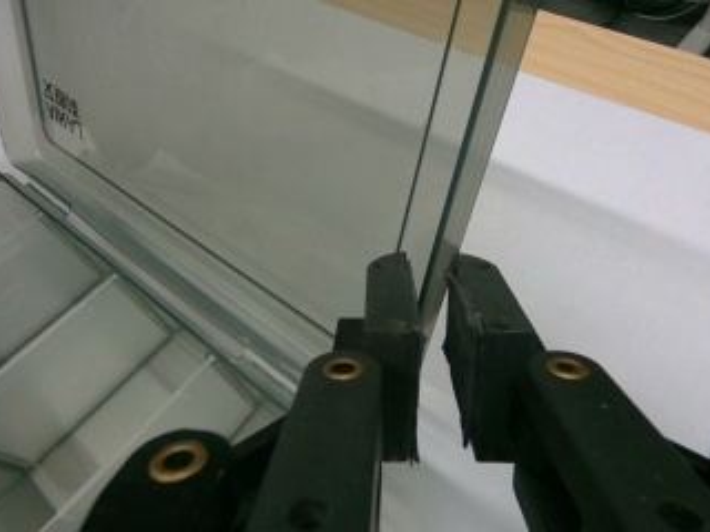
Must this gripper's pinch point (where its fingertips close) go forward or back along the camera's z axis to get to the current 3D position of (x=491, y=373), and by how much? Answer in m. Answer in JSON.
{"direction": "back", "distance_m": 0.037}

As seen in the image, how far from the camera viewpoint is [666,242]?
0.606 ft

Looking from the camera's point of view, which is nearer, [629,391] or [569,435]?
[569,435]

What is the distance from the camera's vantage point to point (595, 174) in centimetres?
21.1

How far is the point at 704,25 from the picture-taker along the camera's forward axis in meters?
1.229

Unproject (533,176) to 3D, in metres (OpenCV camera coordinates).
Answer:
(0.082, -0.041, 0.215)

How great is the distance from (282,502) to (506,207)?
0.595ft

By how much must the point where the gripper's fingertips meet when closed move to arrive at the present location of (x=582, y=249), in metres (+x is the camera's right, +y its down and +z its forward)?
(0.076, -0.013, 0.078)

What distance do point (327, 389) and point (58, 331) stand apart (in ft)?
0.395

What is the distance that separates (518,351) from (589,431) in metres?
0.019

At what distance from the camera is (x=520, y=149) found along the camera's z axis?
22.6cm

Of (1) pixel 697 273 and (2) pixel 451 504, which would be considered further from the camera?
(1) pixel 697 273

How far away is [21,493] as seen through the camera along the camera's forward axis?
16.6 cm

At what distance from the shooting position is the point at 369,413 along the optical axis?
0.061 metres

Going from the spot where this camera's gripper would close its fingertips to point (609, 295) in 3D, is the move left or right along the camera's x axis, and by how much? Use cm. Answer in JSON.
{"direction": "right", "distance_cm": 8.0}

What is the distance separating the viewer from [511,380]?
0.074m

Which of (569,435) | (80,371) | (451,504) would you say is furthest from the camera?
(80,371)

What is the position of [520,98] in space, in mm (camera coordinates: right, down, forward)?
(87, -88, 247)

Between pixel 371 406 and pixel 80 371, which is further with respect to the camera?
pixel 80 371

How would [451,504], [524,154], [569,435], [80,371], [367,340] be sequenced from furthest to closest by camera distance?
[524,154] → [80,371] → [451,504] → [367,340] → [569,435]

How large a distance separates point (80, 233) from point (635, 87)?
0.970ft

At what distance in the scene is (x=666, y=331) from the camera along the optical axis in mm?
165

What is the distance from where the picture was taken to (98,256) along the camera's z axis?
0.168m

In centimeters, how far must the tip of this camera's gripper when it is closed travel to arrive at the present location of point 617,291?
10.6

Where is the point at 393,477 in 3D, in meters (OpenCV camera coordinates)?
(0.013, 0.067, 0.152)

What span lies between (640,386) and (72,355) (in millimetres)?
186

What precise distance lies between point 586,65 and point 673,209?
14.2cm
